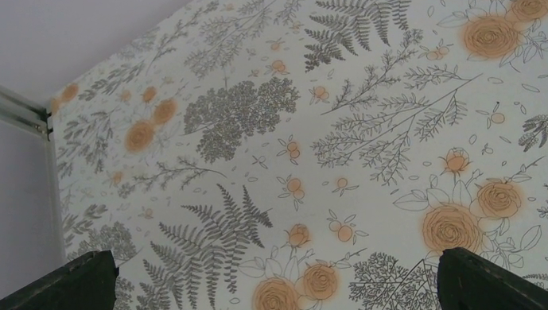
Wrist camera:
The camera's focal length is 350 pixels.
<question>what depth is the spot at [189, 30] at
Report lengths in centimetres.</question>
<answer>42.5 cm</answer>
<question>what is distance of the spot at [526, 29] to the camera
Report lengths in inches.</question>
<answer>11.3 in</answer>
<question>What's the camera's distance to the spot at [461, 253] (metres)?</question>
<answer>0.086 m</answer>
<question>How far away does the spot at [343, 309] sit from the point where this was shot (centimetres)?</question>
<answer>26.2 cm</answer>
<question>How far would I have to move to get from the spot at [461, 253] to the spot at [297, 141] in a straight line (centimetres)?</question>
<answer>24.2 cm</answer>
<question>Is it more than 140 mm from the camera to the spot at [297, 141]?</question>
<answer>yes</answer>
